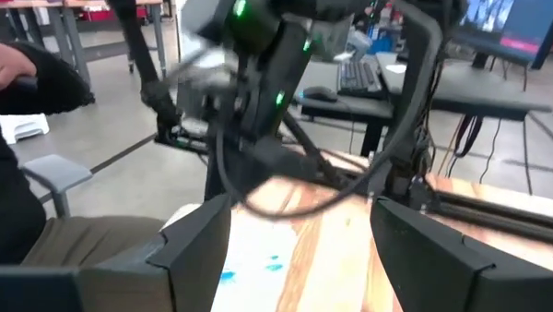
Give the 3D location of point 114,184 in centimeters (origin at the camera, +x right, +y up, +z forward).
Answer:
(-107.4, -18.6, 196.8)

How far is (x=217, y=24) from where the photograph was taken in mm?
246

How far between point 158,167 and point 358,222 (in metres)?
1.88

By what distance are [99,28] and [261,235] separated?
4.13 metres

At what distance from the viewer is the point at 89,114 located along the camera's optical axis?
2869 millimetres

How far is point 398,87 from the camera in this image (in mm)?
950

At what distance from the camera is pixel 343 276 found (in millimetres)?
488

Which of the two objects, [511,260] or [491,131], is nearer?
[511,260]

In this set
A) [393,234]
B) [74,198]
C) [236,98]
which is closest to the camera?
[393,234]

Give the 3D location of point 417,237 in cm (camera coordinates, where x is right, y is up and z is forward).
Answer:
(3.6, -2.1, 7.7)

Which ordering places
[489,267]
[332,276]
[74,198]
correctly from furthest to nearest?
[74,198], [332,276], [489,267]

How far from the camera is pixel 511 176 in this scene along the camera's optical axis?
2.41m

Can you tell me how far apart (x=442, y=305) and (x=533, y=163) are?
3367 millimetres

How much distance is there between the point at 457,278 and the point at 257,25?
0.25m

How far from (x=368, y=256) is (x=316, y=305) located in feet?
0.47

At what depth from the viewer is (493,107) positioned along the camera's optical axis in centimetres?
91.6

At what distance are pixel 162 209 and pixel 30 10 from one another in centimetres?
243.1

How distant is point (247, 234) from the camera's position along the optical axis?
50.4 centimetres

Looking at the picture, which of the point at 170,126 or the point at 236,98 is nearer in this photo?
the point at 236,98

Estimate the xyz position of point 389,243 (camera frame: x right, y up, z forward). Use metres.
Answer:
(0.034, -0.027, 0.091)

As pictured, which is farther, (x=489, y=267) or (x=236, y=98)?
(x=236, y=98)

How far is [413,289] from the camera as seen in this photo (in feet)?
0.26

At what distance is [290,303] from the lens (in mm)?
439
